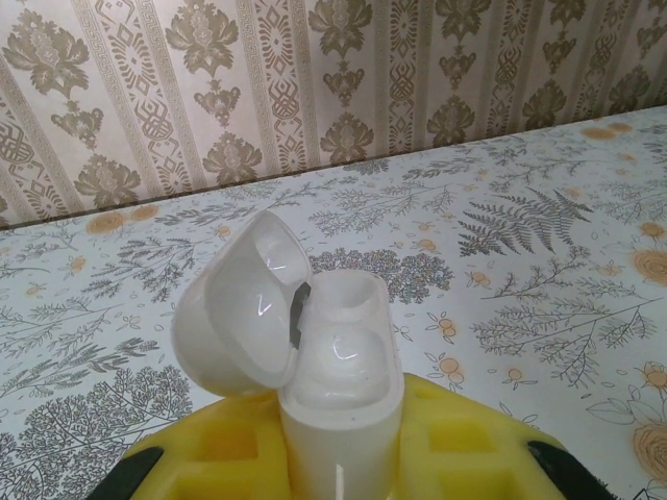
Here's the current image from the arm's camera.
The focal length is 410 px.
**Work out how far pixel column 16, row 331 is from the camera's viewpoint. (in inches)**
about 12.8 inches

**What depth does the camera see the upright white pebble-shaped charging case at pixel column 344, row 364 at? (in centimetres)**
about 6.9 centimetres

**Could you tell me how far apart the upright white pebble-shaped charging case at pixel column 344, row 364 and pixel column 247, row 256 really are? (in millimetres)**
about 29 millimetres

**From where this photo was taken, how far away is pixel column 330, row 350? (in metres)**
about 0.072 metres

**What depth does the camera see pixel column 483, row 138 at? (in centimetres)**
about 55.9 centimetres

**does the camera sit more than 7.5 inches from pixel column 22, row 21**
yep

